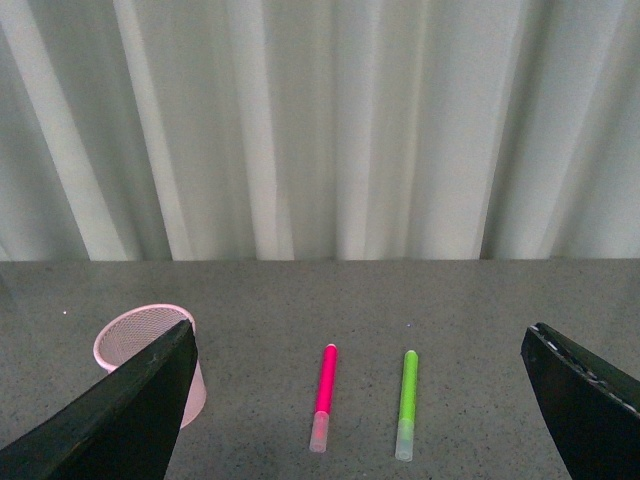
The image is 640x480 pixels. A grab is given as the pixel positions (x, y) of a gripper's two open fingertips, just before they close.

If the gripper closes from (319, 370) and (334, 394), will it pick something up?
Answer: No

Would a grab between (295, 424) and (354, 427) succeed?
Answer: No

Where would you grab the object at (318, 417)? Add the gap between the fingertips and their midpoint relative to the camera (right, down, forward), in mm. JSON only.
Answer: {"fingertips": [[310, 385], [342, 389]], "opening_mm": 36, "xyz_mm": [7, 157, 436]}

